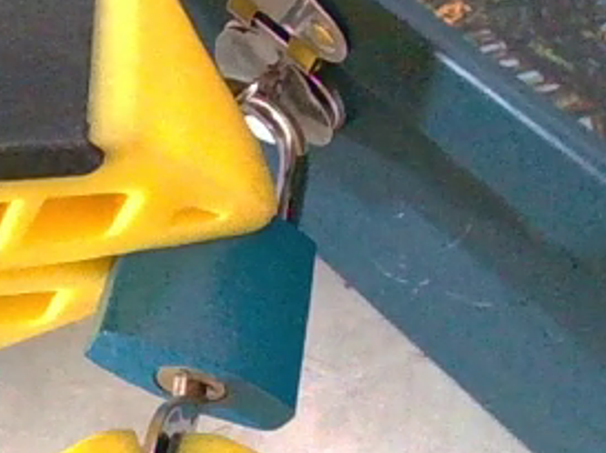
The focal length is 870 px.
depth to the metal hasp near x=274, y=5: 11 cm
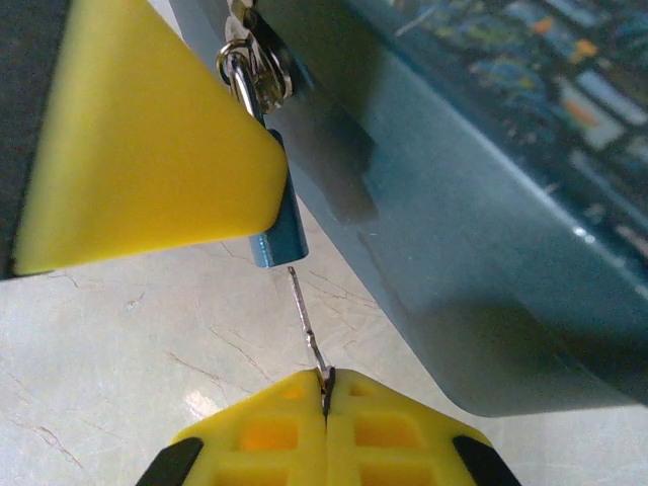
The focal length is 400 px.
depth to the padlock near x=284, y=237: 7 cm
